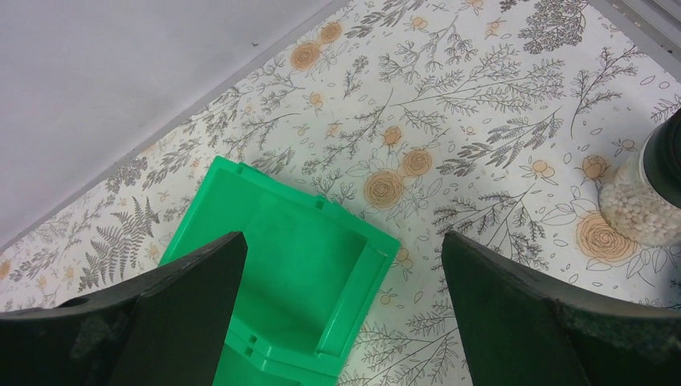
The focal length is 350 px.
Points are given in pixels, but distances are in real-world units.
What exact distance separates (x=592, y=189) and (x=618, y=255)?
53 mm

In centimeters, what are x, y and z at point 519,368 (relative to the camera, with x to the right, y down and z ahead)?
(4.3, 4.2, 8.3)

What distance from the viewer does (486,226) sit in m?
0.294

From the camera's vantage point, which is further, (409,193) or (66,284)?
(66,284)

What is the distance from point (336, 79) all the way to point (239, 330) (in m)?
0.278

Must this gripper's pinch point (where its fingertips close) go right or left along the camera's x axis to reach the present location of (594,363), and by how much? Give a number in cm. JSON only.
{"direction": "right", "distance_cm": 4.4}

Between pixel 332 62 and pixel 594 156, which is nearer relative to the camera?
pixel 594 156

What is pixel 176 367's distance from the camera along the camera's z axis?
9.1cm

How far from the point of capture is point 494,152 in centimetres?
30.7

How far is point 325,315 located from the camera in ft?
1.055

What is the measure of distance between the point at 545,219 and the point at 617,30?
178 mm

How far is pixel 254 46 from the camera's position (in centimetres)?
45.4

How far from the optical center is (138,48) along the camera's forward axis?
0.393m

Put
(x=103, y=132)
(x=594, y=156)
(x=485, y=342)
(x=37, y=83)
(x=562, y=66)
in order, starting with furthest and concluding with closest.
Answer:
(x=103, y=132)
(x=37, y=83)
(x=562, y=66)
(x=594, y=156)
(x=485, y=342)

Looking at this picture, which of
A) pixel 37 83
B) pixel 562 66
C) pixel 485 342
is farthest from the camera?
pixel 37 83

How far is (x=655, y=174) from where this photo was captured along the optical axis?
18.2cm

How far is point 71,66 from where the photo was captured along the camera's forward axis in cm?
37.9

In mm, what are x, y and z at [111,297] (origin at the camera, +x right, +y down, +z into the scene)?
(-54, 23, 79)

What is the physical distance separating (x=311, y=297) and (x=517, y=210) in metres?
0.200

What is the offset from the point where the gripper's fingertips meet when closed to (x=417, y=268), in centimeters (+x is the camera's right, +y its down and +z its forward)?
(6.5, 4.5, 15.6)

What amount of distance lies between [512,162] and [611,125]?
0.257 feet

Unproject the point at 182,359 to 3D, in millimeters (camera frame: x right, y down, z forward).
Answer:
(-44, 44, 94)

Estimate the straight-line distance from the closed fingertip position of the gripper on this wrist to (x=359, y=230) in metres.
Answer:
0.123

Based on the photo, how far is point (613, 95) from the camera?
28.3 cm

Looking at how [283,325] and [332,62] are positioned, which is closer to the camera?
[283,325]

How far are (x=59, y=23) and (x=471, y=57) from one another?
0.410m

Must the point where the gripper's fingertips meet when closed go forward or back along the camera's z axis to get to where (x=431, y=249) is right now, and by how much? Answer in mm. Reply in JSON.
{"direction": "forward", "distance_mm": 156}
